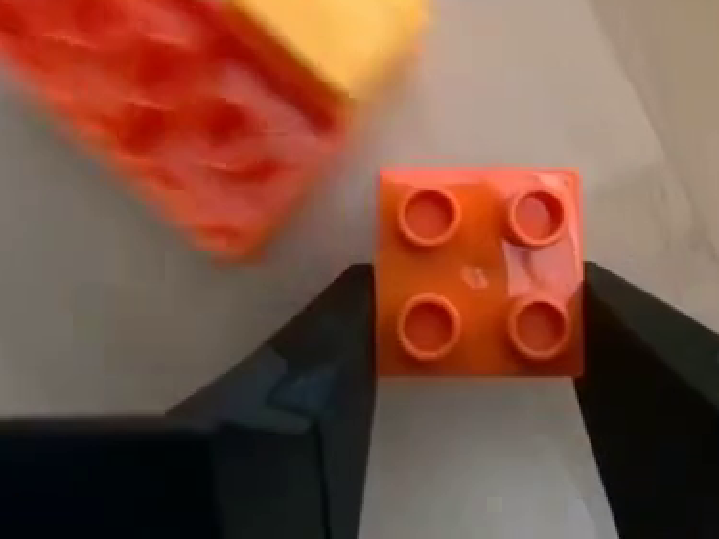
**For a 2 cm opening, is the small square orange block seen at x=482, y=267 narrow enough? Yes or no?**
No

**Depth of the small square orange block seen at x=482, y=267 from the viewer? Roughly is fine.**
Approximately 9 cm

